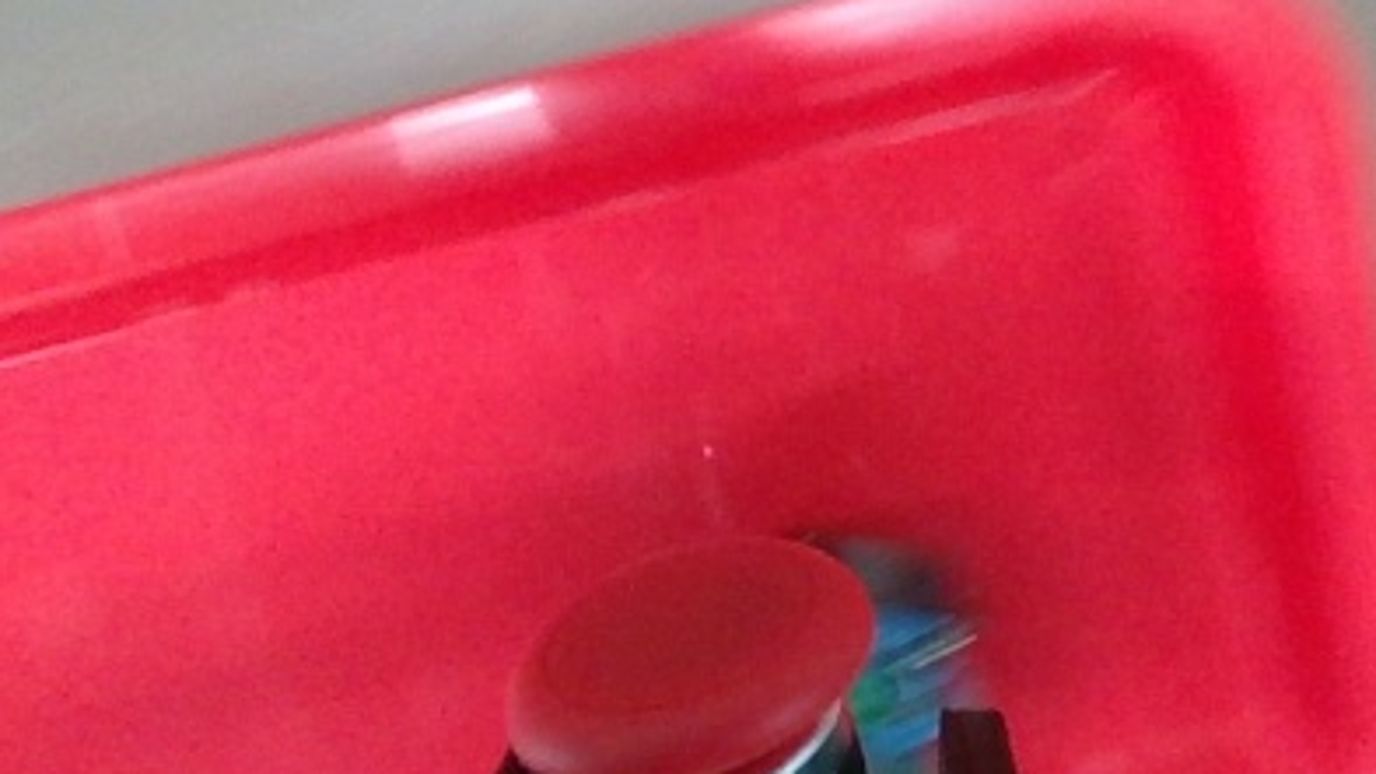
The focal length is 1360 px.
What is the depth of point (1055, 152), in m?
0.227
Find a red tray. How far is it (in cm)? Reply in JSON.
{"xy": [166, 502], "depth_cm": 22.8}
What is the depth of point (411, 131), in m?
0.190
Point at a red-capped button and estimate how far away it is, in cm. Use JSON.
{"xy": [705, 660], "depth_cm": 14.3}
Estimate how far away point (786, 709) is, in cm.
13.4
